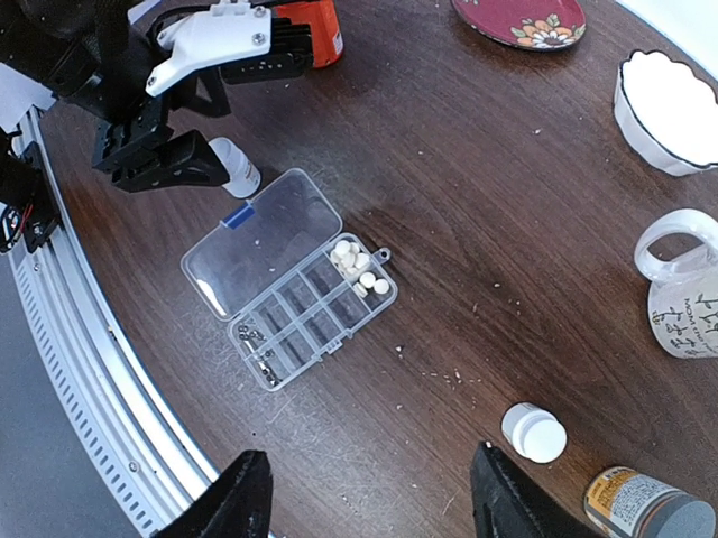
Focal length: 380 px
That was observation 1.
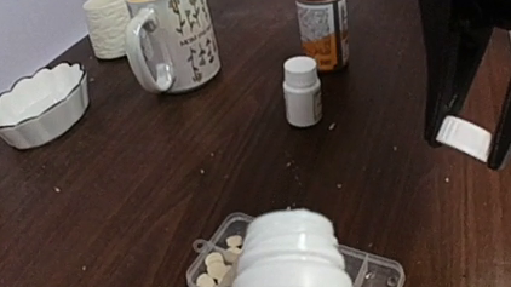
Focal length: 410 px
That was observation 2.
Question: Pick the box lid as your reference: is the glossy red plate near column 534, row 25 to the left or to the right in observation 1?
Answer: right

